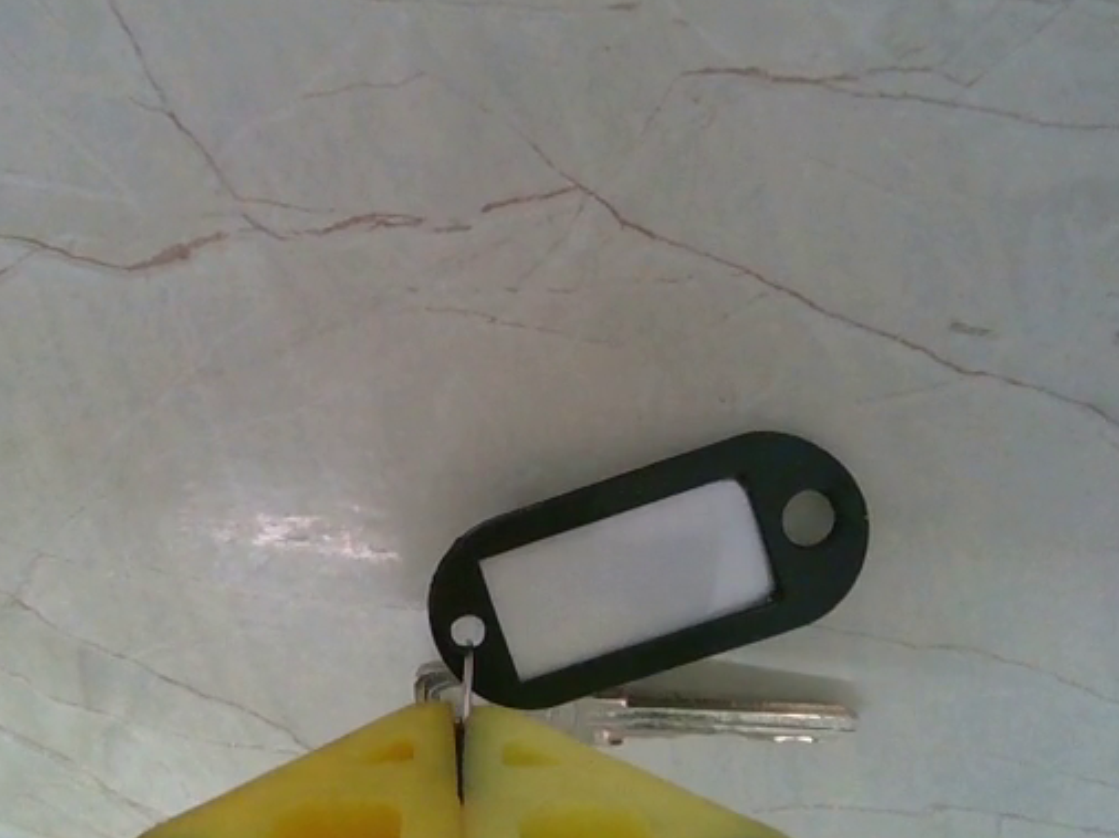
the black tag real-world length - 52 millimeters
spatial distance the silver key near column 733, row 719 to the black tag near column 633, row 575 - 23 millimeters
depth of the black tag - 104 millimeters
